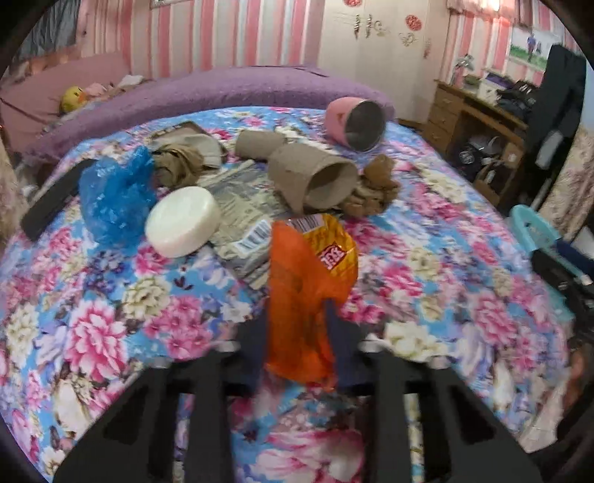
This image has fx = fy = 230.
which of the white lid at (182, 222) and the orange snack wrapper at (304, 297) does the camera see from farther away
The white lid

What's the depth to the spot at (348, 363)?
~7.2 centimetres

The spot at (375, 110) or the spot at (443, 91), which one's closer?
The spot at (375, 110)

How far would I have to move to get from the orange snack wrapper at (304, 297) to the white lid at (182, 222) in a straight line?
~9.9 centimetres

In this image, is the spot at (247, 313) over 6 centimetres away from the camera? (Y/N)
Y

